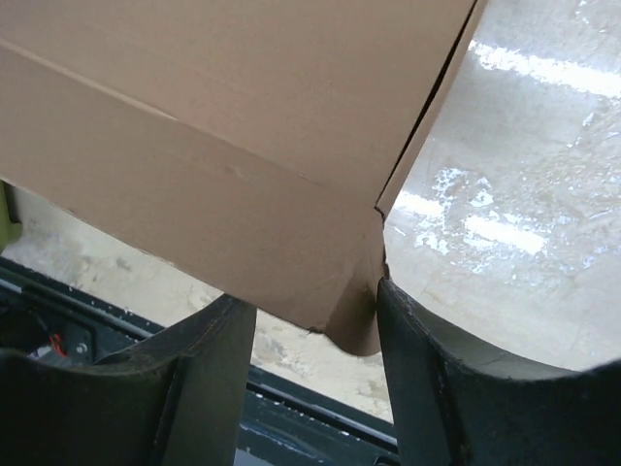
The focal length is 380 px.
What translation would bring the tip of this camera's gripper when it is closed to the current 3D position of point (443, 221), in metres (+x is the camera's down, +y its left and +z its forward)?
(-0.032, -0.108, 0.173)

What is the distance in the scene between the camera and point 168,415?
62 millimetres

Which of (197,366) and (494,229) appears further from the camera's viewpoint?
(494,229)

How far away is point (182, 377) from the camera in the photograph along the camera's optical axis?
0.07 meters

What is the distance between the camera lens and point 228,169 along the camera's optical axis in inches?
5.40

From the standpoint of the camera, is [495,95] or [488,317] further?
[488,317]

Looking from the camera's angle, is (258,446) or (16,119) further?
(258,446)

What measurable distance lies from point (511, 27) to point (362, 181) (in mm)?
206

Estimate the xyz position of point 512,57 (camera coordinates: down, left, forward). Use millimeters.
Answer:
(-126, -135, 261)

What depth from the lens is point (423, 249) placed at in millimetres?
337

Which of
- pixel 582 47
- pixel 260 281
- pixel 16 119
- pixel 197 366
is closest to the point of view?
pixel 197 366

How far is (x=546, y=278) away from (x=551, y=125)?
0.405 ft

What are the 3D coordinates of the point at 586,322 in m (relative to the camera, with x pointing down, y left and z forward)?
(0.071, -0.226, 0.318)

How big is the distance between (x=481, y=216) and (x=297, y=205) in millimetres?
227

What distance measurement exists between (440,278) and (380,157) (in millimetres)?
231

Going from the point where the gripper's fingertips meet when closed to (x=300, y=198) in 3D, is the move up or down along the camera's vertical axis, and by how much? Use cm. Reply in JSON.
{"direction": "up", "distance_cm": 3.2}

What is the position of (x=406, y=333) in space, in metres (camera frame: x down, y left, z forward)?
(0.024, -0.022, 0.095)

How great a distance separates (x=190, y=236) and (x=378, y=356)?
316 mm

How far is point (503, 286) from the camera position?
328 mm

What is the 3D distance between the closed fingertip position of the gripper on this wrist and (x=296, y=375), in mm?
330

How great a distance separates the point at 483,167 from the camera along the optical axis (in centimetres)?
29.5

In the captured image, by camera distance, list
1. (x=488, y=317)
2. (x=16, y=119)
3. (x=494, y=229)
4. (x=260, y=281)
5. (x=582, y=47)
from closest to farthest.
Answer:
(x=260, y=281) → (x=16, y=119) → (x=582, y=47) → (x=494, y=229) → (x=488, y=317)

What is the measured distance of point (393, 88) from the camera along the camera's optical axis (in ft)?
0.49

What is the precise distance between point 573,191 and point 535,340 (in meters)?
0.14

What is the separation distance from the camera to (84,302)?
0.52 meters

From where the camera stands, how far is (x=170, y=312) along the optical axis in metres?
0.47

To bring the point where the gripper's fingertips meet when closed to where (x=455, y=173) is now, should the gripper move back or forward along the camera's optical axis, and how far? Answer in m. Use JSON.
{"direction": "forward", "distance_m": 0.154}
